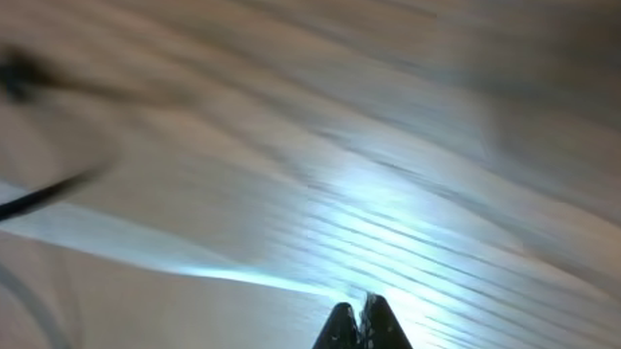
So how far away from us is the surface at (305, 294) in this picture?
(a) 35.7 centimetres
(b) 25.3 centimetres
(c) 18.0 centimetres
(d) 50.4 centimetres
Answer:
c
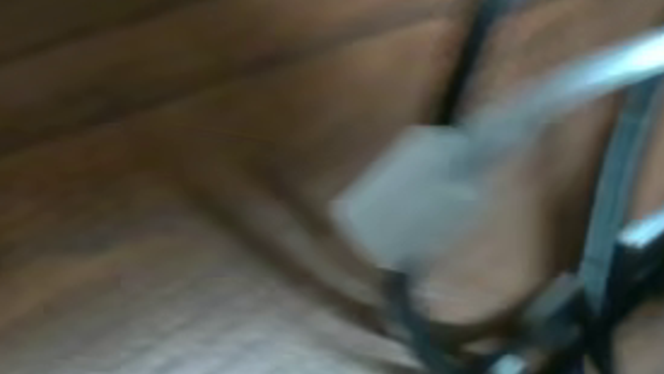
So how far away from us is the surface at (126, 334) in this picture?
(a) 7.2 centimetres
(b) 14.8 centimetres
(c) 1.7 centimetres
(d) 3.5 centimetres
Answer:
b
